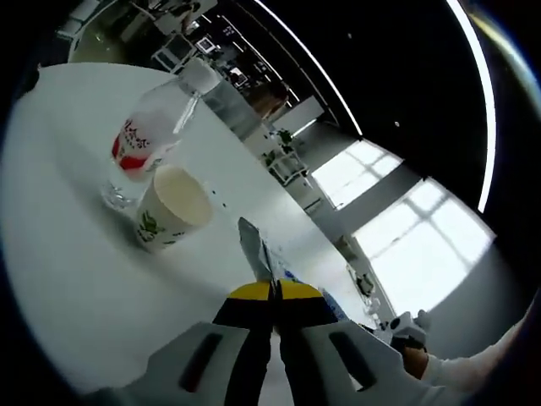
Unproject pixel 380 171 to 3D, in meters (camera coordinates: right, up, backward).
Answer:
(2.161, 0.611, -3.194)

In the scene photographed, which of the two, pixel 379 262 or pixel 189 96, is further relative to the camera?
pixel 379 262

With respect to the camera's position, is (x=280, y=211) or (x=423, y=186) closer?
(x=280, y=211)

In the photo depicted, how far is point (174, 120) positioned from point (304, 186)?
343.4 centimetres

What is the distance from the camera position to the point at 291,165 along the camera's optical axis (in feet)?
10.885

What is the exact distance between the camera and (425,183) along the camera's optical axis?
228.9 cm

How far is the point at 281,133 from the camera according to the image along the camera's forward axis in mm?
3473

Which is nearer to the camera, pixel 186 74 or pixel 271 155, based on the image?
pixel 186 74

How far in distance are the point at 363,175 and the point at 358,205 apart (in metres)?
0.855

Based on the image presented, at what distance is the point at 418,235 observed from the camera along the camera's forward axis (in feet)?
6.396

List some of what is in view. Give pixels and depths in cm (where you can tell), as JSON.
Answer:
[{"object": "white paper cup", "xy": [174, 205], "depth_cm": 13.5}, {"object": "white table", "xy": [77, 279]}]

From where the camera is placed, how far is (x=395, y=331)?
184mm

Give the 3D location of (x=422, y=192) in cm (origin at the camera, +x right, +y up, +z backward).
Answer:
(245.8, 14.4, -225.4)

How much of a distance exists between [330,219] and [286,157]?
6.457ft

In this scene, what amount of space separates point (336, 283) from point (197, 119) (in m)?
0.887

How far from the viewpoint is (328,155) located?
4723 millimetres

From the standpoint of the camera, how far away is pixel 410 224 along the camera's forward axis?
214.0 centimetres

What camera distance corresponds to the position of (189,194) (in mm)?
166
